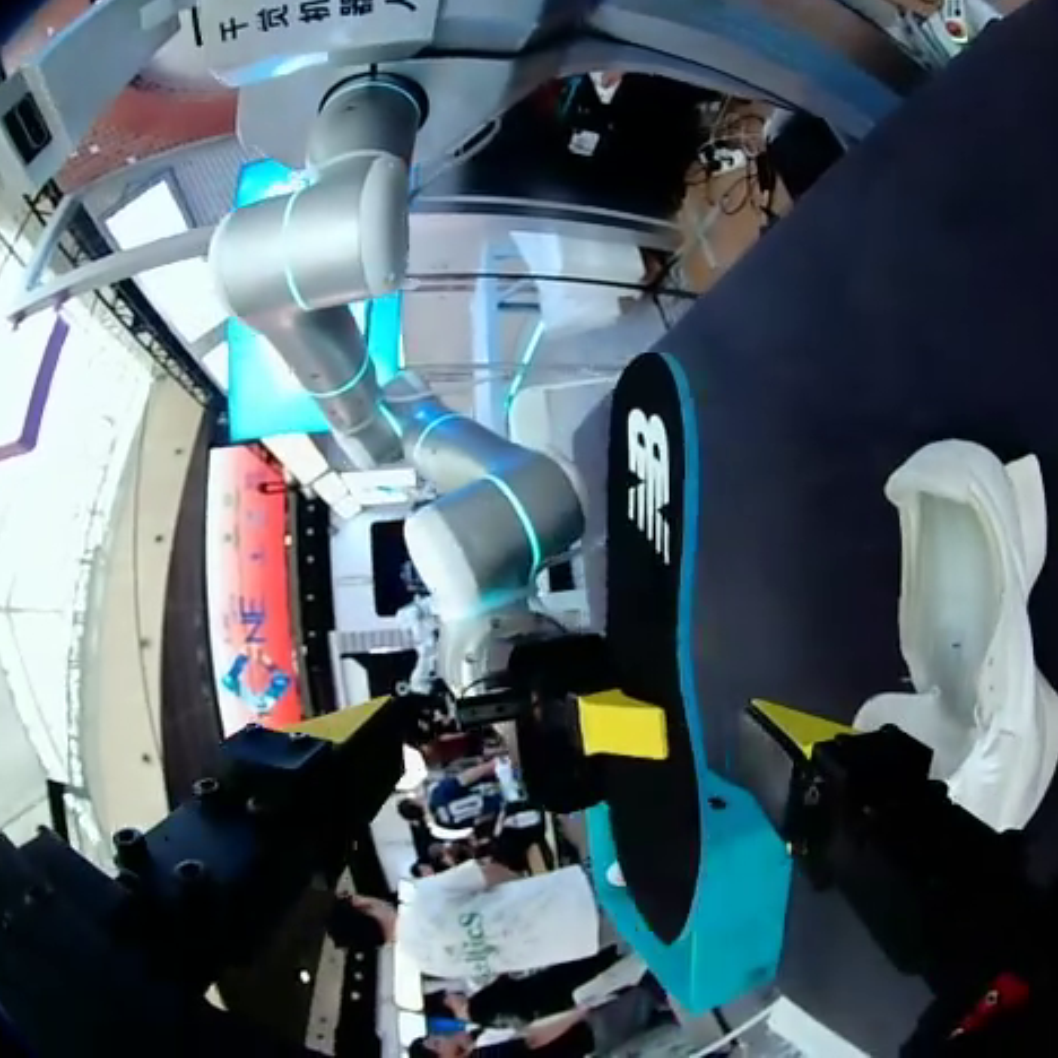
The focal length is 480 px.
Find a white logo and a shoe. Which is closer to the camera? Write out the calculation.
White logo: at (649, 446), depth: about 17.6 cm
Shoe: at (959, 595), depth: about 24.3 cm
Compare the depths: 17.6 < 24.3
Closer to the camera: white logo
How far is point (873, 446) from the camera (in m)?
0.347
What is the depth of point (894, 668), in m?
0.330
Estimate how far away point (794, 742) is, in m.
0.077
